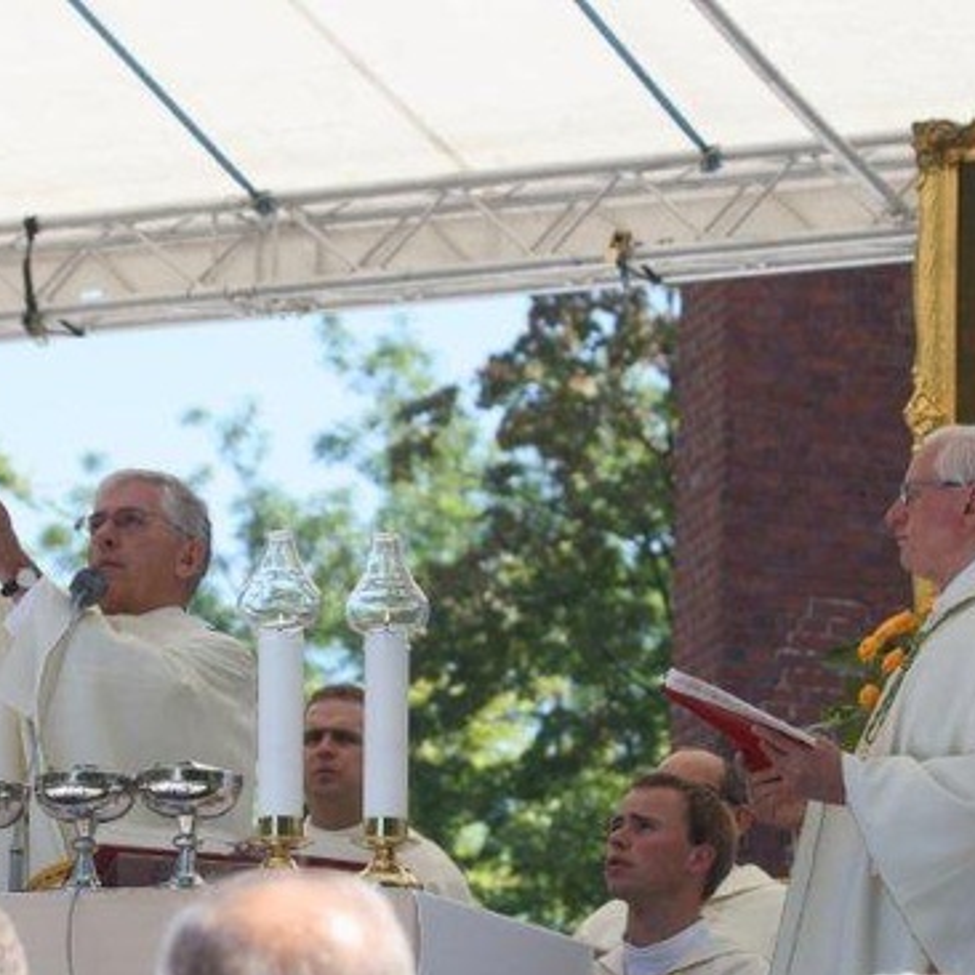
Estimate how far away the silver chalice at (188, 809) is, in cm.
1250.7
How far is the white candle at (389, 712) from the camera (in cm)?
1280.7
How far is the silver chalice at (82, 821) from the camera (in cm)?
1256.0
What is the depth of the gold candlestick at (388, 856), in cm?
1266.0
